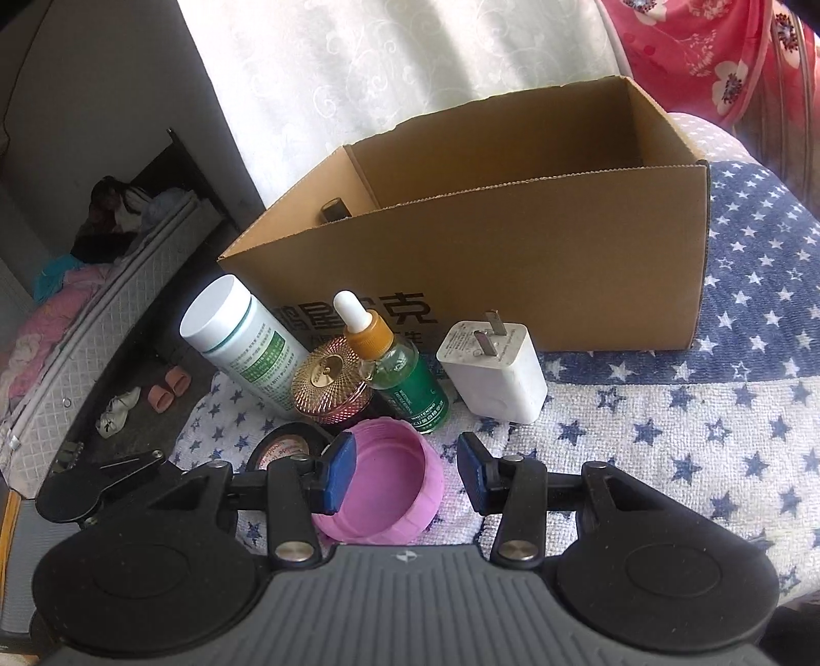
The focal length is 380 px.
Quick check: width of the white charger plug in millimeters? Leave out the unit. 41
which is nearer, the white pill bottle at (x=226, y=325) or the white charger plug white charger plug
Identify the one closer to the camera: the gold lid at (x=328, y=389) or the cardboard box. cardboard box
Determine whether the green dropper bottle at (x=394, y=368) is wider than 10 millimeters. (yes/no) yes
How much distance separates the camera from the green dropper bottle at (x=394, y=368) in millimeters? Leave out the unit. 179
